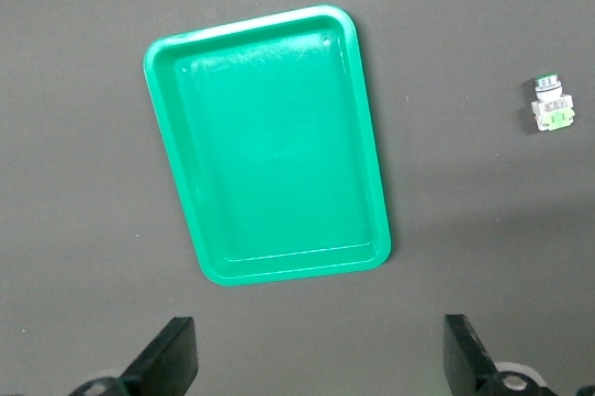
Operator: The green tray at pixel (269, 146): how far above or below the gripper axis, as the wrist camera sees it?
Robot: up: 7.6 cm
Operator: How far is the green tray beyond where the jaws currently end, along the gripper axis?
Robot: 39.9 cm
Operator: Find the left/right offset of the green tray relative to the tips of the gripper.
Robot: left: 9.3 cm
